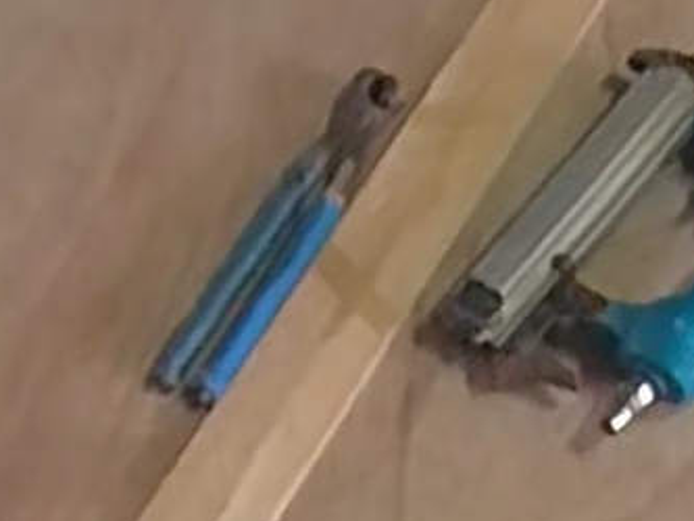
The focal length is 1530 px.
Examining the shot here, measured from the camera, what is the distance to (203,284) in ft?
2.61

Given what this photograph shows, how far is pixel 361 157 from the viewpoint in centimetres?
82.3

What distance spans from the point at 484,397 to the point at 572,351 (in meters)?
0.05

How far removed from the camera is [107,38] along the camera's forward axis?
865 millimetres

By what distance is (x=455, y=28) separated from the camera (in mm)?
873

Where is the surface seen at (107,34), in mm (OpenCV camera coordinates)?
(-135, -127, 867)

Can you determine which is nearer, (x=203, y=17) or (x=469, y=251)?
(x=469, y=251)

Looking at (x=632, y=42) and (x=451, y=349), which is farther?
(x=632, y=42)

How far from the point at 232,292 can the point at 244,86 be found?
128 mm

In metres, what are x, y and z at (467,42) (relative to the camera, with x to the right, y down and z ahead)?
(0.067, -0.121, 0.866)

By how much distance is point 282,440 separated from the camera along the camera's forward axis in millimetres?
735

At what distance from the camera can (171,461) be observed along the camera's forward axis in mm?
735

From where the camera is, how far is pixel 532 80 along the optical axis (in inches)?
33.64

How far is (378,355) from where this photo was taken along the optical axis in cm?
76.5

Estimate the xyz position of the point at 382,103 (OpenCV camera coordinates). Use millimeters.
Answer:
(19, -86, 843)

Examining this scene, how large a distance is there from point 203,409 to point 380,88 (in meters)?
0.21

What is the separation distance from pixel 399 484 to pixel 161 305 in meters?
0.16

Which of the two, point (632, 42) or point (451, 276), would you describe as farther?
point (632, 42)

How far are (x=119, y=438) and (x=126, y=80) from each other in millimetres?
212

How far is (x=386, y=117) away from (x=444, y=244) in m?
0.09

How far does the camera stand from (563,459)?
0.73 meters
